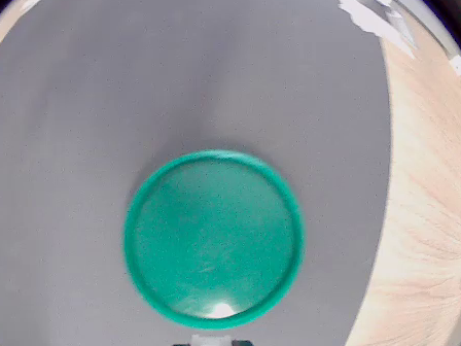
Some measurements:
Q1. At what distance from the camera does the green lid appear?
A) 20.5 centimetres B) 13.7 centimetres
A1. B

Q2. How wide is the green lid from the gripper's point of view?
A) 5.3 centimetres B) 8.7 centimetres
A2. B

